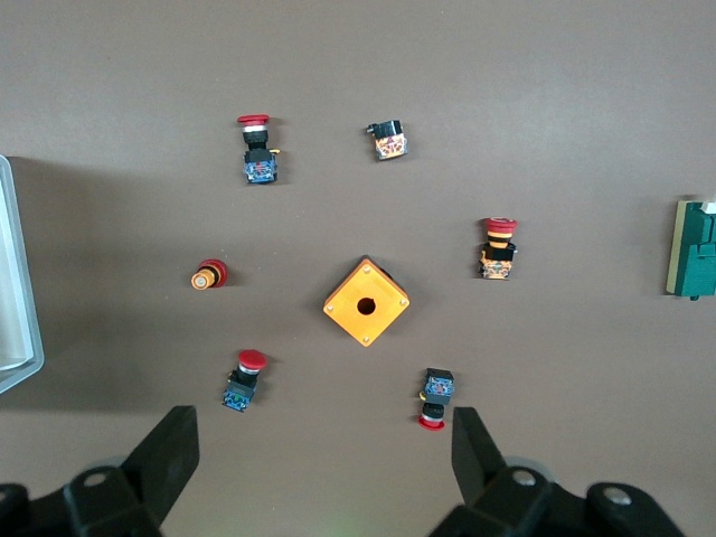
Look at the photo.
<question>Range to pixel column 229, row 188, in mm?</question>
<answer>543 millimetres</answer>
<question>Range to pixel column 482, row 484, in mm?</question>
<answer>116 millimetres</answer>
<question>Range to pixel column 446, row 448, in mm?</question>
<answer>626 millimetres</answer>
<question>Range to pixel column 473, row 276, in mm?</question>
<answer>569 millimetres</answer>
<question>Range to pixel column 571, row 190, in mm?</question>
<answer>544 millimetres</answer>
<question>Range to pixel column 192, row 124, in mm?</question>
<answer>526 millimetres</answer>
